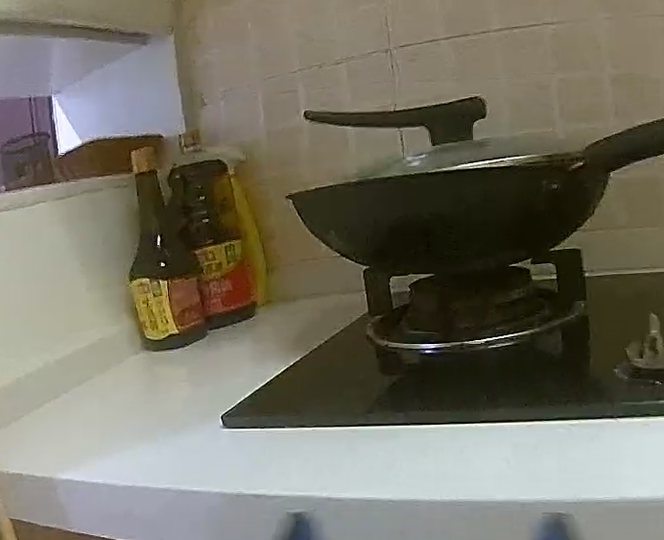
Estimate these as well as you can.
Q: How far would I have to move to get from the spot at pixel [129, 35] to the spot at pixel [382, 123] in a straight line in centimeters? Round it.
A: 58
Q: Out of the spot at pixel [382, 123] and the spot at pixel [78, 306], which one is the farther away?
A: spot at pixel [78, 306]
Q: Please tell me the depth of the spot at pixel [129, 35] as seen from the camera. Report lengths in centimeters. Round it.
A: 92
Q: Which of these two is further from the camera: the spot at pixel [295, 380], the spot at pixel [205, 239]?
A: spot at pixel [205, 239]
